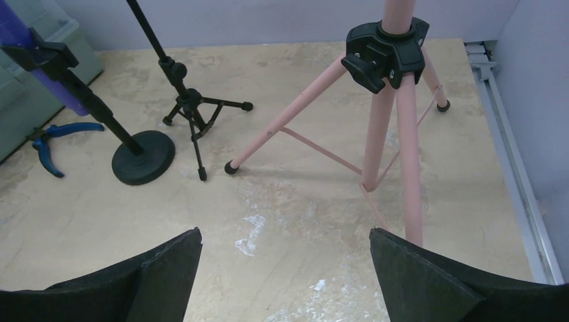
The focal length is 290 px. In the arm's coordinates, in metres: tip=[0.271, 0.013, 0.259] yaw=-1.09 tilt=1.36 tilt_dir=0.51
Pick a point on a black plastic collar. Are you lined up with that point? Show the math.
Black plastic collar: at (385, 50)
Going straight down, the gripper lands at: (319, 314)
Error right in the picture: about 0.072 m
Error up in the picture: about 0.123 m
Picture right, in the arm's axes = (cos(yaw), sin(yaw)) = (cos(-1.09), sin(-1.09)) = (0.462, -0.887)
Picture up, in the arm's axes = (-sin(yaw), cos(yaw)) = (0.887, 0.462)
Move = error right * picture right + error up * picture up = 0.072 * (0.462, -0.887) + 0.123 * (0.887, 0.462) = (0.142, -0.007) m
Target = tip + move = (0.271, 0.013) + (0.142, -0.007) = (0.413, 0.006) m
Distance to move = sqrt(0.142^2 + (-0.007)^2) = 0.142 m
Lined up (within 0.02 m)? 0.142 >= 0.02, so no
